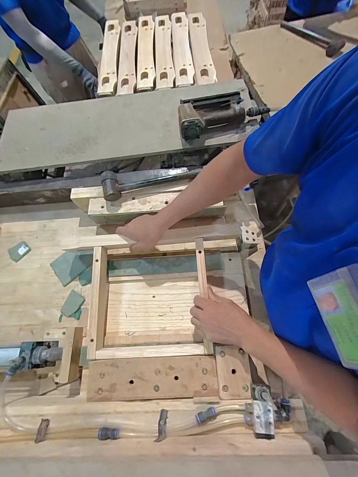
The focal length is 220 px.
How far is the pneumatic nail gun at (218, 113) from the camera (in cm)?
68.0
